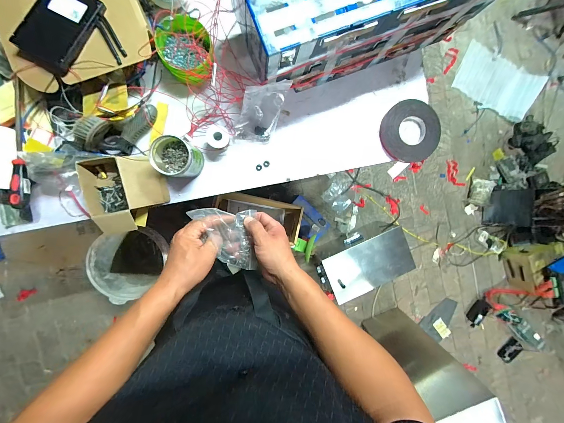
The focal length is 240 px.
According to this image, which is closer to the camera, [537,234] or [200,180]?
[200,180]

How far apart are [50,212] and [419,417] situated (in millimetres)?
837

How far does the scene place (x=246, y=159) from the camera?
2.060 ft

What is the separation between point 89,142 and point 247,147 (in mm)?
335

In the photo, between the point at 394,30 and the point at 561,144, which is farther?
the point at 561,144

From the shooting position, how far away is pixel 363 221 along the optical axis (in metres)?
1.445

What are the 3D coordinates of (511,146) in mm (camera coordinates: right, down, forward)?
(1521, -430, 1578)

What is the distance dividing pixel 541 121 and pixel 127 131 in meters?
2.477

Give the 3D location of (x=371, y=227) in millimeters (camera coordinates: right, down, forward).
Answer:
(545, 96, 1453)

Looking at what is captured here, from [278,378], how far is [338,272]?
101.8cm

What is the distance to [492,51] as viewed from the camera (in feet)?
4.970

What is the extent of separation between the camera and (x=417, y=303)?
4.926ft

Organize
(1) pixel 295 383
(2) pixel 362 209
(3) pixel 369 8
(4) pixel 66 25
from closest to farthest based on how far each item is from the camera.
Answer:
(1) pixel 295 383 < (3) pixel 369 8 < (4) pixel 66 25 < (2) pixel 362 209

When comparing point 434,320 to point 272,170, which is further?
point 434,320

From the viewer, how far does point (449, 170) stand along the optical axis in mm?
1500

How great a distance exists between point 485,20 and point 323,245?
64.19 inches

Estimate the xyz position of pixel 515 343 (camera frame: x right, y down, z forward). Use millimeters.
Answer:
(1556, 882, 1587)

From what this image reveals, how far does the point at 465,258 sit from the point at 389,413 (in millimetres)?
1611

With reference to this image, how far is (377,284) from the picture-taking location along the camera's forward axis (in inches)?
49.71

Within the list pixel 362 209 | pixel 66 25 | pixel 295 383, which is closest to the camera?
pixel 295 383

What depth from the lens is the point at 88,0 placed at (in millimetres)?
475

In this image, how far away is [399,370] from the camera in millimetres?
336

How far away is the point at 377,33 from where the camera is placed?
1.571 ft
